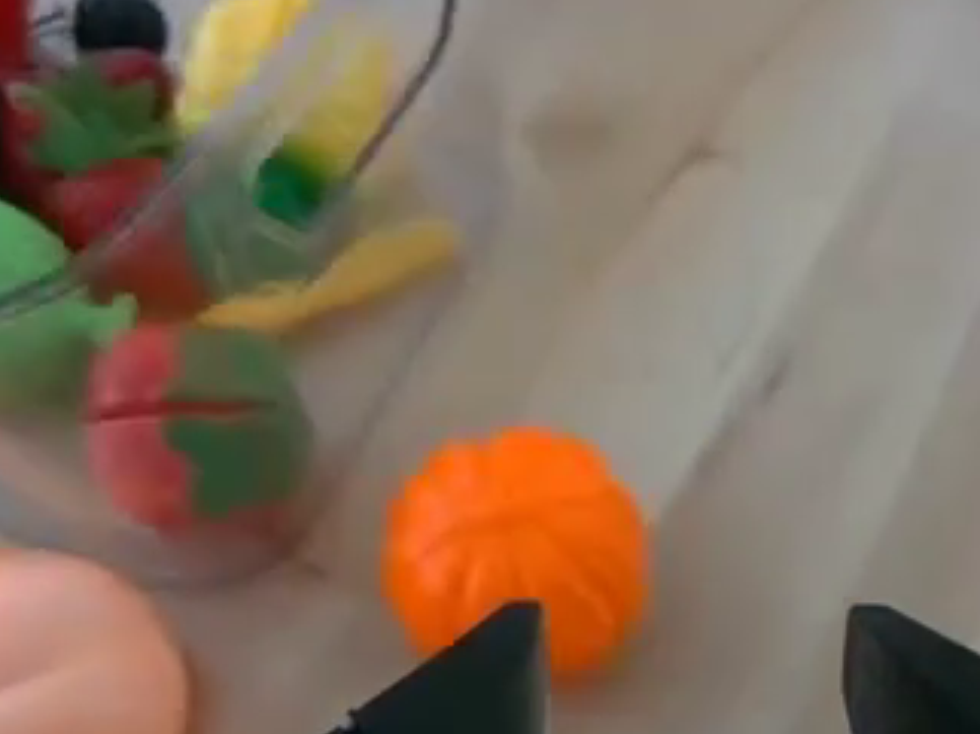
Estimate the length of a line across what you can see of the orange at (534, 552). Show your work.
True span: about 5.1 cm
Edge pixels: (388, 519), (646, 578)
Apparent span = sqrt((646 - 388)^2 + (578 - 519)^2) = 265 px
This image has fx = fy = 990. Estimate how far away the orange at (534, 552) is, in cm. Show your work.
Depth = focal length * true span / apparent span = 990 * 5.1 / 265 = 19.1 cm
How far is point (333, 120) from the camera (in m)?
0.233
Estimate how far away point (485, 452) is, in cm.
19.0
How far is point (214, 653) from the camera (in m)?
0.206
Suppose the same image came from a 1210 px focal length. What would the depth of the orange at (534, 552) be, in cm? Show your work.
Depth = focal length * true span / apparent span = 1210 * 5.1 / 265 = 23.3 cm
